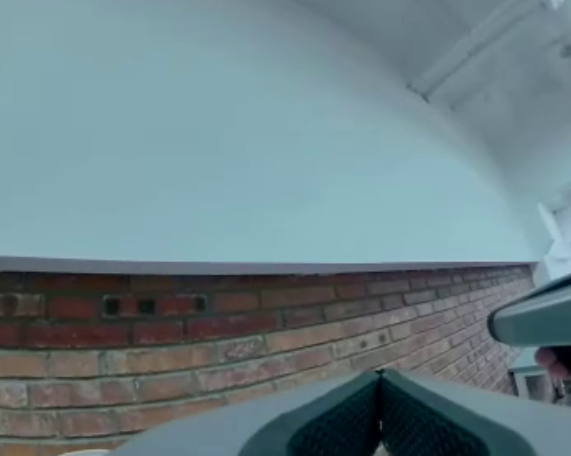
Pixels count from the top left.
From the viewpoint of this photo, point (x=454, y=33) is 1.43 meters away.
The distance from the camera to point (x=552, y=144) is 1.73 meters.
In this photo, of point (x=252, y=191) and point (x=540, y=208), the one closer to the camera is point (x=252, y=191).
From point (x=454, y=33) to point (x=315, y=204) it is 2.08 meters.
The range from the camera to point (x=484, y=214) is 1.28 meters.
Between point (x=252, y=191) and point (x=552, y=144), the distance is 3.37 meters.
Measured point to point, point (x=538, y=209) and point (x=484, y=214) are 1.56 meters apart.
